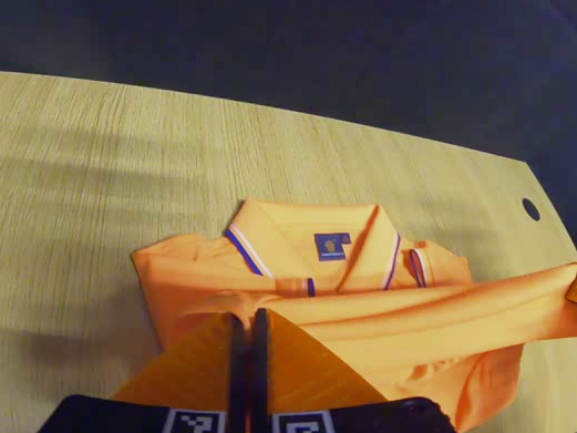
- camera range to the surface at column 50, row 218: 24.1 cm
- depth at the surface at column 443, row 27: 30.7 cm
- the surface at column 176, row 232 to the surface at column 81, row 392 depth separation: 10.5 cm
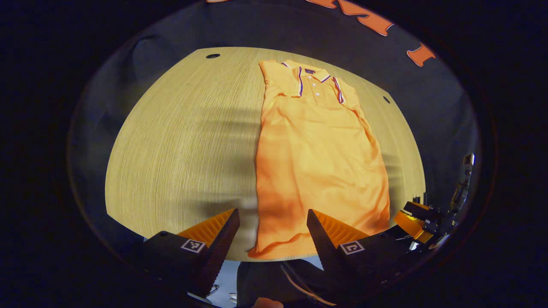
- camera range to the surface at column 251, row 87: 30.1 cm
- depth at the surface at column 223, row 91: 28.0 cm
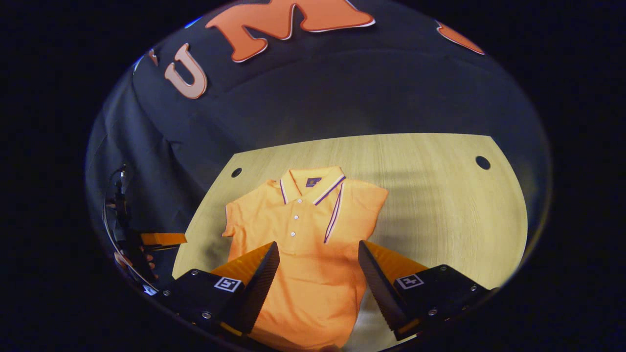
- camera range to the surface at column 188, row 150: 62.7 cm
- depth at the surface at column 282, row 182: 39.6 cm
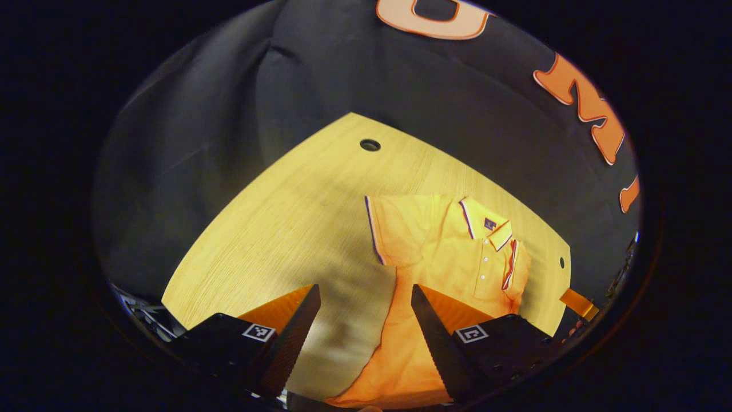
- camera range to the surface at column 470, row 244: 33.6 cm
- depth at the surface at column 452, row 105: 35.8 cm
